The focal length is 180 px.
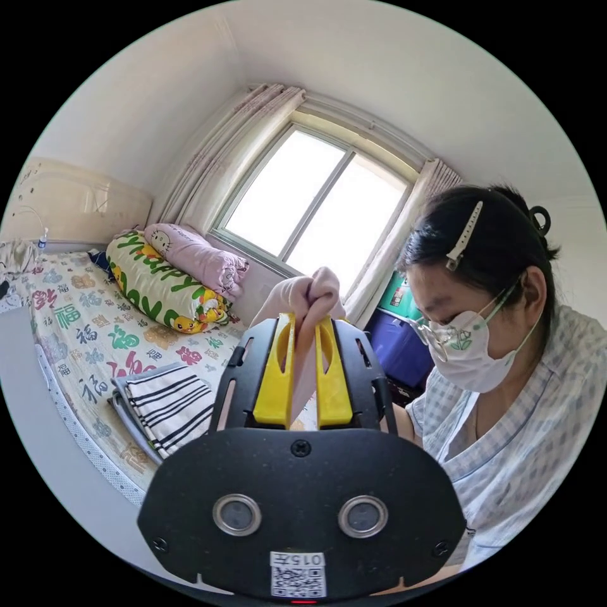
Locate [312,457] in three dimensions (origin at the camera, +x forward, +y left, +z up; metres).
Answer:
(0.043, -0.002, -0.045)

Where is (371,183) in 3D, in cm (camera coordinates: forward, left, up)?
(154.0, -69.7, 134.8)

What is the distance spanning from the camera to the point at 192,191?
1211 mm

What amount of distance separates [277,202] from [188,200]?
34.73 inches

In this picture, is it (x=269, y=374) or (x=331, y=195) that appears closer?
(x=269, y=374)

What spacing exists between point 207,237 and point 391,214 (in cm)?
185.4

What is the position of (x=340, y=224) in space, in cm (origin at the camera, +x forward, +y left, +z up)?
(164.1, -34.2, 85.1)

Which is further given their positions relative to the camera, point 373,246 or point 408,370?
point 373,246

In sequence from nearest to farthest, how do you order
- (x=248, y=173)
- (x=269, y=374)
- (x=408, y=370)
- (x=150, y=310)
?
(x=269, y=374) → (x=150, y=310) → (x=408, y=370) → (x=248, y=173)

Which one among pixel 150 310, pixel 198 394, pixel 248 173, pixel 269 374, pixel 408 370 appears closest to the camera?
pixel 269 374

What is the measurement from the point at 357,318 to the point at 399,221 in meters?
0.94

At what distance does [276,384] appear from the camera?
7.4 cm

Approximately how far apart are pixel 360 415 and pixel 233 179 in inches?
73.77

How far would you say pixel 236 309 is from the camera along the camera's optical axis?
4.991 ft

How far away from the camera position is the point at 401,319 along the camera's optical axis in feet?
3.19

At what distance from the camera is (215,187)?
122.1 cm

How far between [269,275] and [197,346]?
32.75 inches

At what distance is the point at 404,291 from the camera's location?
3.590ft

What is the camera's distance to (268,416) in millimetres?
61

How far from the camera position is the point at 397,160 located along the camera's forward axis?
132.3cm

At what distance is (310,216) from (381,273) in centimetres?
88.4

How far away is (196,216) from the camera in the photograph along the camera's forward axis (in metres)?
1.28
